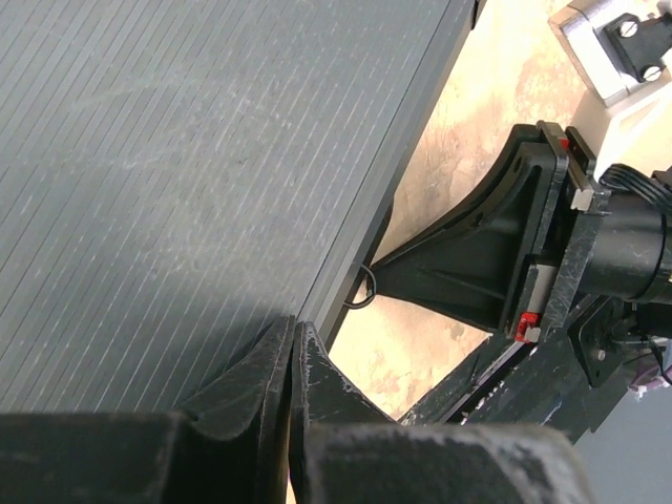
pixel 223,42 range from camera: 13.2 cm.
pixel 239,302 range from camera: 14.0 cm.
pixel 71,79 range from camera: 11.2 cm.
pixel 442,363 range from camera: 33.2 cm.
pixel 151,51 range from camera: 12.2 cm.
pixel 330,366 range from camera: 10.1 cm.
